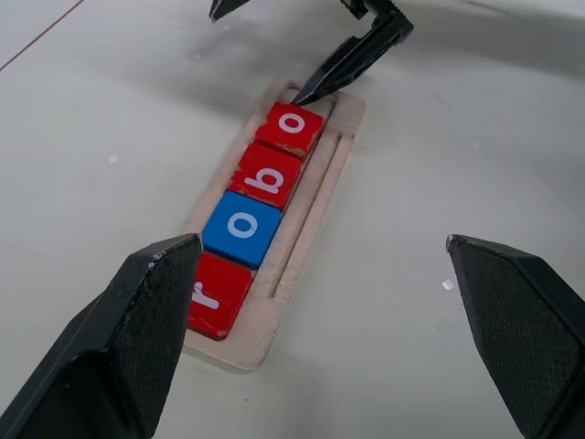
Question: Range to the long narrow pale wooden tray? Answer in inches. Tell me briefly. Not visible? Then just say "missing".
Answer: 7.2 inches or so.

